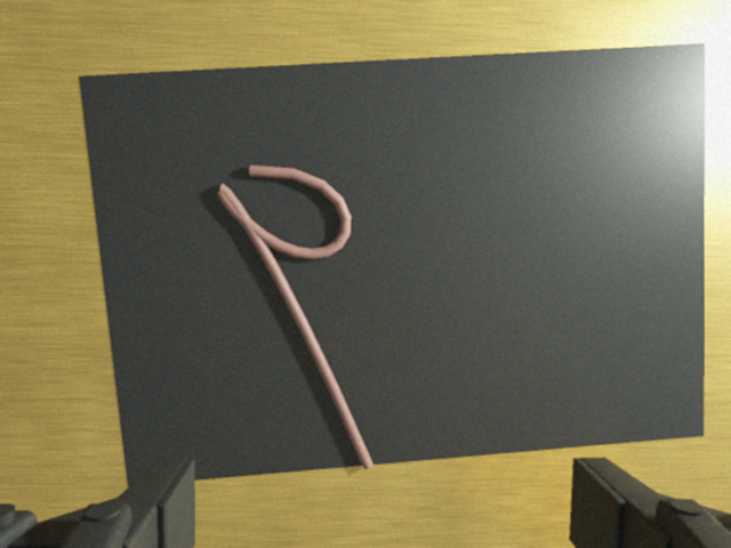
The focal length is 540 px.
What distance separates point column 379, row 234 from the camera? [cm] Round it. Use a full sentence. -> Point column 379, row 234 sits 34 cm from the camera.
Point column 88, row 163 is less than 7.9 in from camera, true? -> No
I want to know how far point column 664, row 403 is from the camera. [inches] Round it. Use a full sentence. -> From the viewpoint of this photo, point column 664, row 403 is 14 in away.
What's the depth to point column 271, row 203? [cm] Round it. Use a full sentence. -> The distance from the camera to point column 271, row 203 is 33 cm.
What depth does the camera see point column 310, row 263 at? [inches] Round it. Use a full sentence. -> Point column 310, row 263 sits 13 in from the camera.
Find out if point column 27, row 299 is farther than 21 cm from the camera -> Yes
